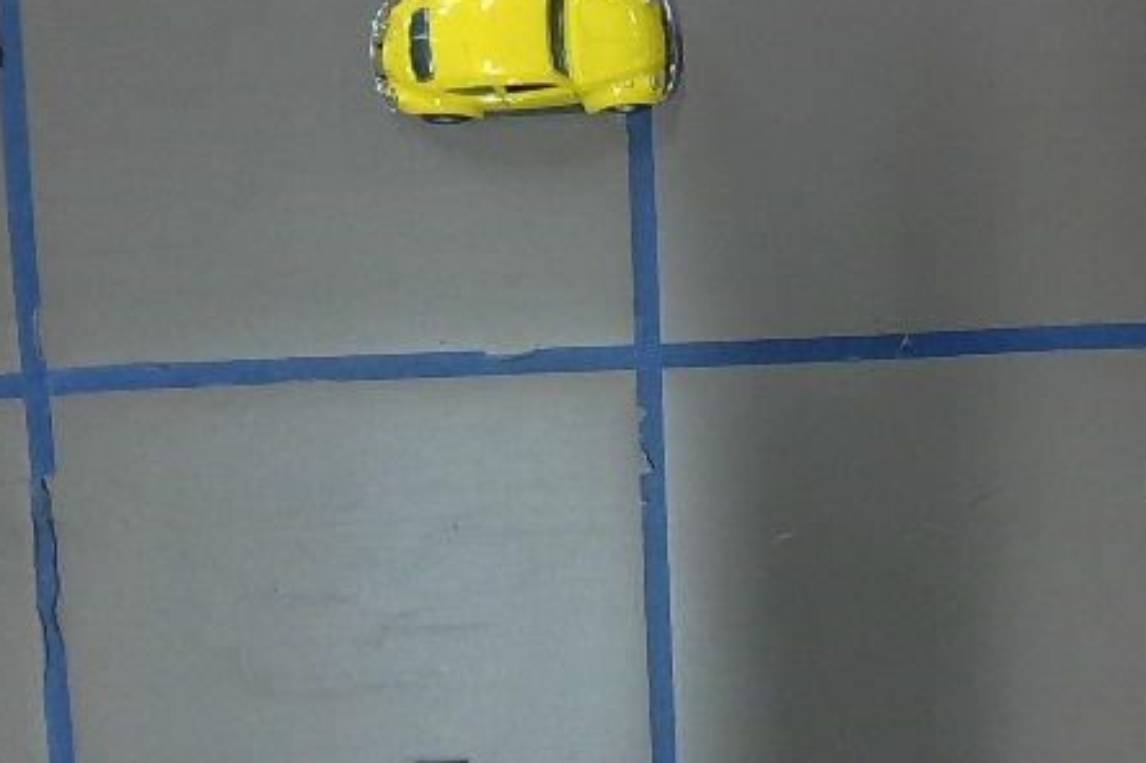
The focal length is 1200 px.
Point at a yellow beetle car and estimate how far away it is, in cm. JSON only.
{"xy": [497, 47], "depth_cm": 43.1}
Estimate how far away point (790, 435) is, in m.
0.478
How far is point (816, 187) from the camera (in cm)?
47.2
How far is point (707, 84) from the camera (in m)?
0.470
